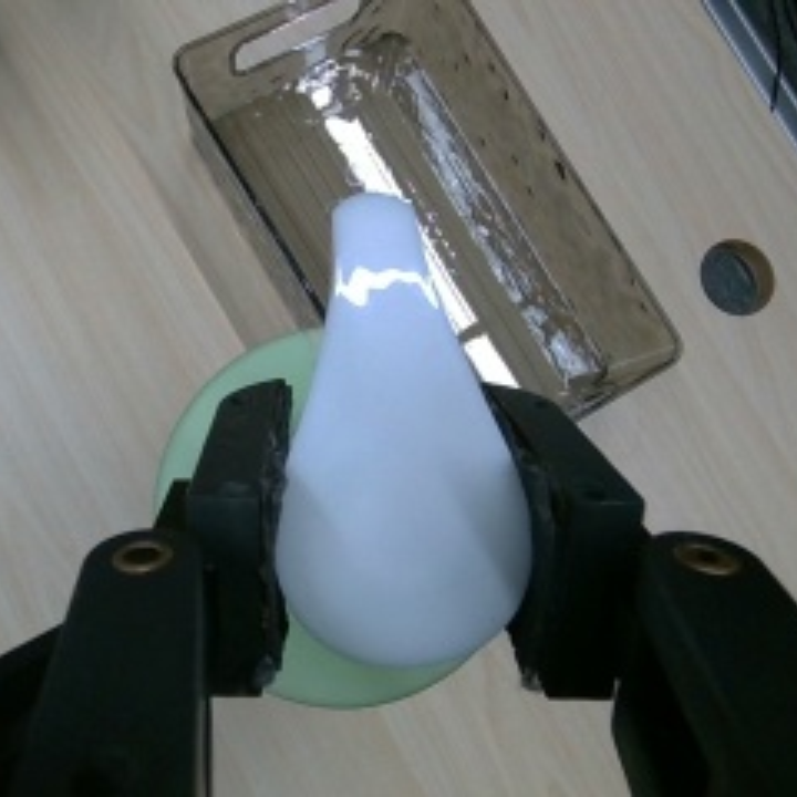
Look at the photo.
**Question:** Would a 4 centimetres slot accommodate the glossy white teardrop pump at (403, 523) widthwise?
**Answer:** yes

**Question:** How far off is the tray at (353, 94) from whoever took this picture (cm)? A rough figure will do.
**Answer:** The tray at (353, 94) sits about 45 centimetres away.

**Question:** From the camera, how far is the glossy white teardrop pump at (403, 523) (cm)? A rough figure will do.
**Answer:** The depth is 9 centimetres.

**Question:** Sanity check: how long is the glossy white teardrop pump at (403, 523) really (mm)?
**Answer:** About 51 millimetres, I think.

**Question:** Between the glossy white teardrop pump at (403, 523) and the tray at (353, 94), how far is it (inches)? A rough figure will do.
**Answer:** About 16 inches apart.

